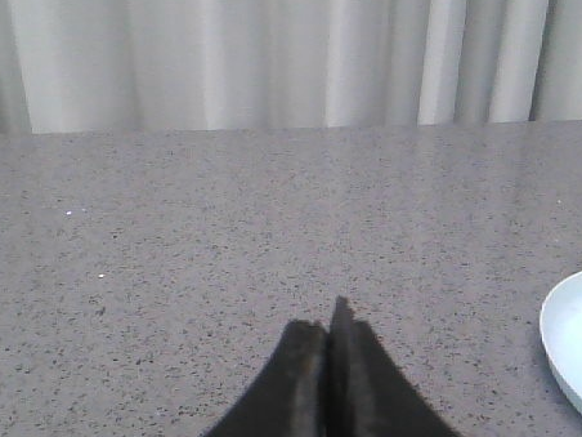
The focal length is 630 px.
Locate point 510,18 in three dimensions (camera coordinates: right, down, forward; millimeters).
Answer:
(237, -216, 674)

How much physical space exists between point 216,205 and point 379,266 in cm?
15.9

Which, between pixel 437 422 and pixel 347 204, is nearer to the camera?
pixel 437 422

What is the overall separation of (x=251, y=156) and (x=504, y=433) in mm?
388

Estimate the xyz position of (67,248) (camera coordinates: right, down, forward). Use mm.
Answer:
(-164, 22, 479)

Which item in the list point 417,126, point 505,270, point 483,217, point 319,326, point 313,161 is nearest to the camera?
point 319,326

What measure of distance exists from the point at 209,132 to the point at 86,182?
0.512 feet

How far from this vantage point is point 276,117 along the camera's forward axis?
2.331 ft

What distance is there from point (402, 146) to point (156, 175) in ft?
0.82

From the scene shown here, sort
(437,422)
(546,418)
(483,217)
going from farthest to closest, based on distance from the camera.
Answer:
(483,217)
(546,418)
(437,422)

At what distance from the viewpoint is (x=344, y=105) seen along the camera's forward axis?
2.266 feet

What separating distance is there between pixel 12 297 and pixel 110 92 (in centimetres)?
31.2

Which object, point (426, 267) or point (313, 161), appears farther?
point (313, 161)

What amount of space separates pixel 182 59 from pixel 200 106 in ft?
0.17

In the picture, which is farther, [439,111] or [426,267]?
[439,111]

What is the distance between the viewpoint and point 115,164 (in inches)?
24.15

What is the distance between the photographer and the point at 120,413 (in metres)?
0.33

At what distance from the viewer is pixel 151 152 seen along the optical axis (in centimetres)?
63.8

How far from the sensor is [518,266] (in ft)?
1.47

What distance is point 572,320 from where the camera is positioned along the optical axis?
0.38 m

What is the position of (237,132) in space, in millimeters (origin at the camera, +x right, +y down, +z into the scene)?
(-57, -93, 688)

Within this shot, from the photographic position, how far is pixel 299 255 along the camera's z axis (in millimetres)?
466

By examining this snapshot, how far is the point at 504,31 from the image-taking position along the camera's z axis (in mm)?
683
